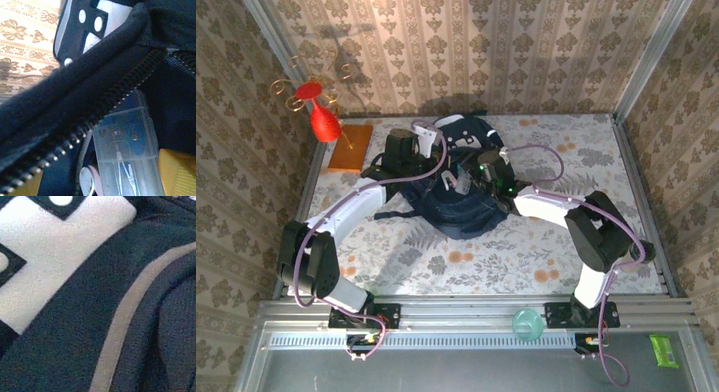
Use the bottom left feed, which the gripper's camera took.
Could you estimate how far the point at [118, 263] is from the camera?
21.3 cm.

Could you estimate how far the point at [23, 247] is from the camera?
24.3 cm.

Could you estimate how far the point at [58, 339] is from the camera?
20.0 cm.

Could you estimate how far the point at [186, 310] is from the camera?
10.1 cm.

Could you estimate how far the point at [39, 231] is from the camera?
24.8 cm.

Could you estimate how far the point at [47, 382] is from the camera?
19.1 cm.

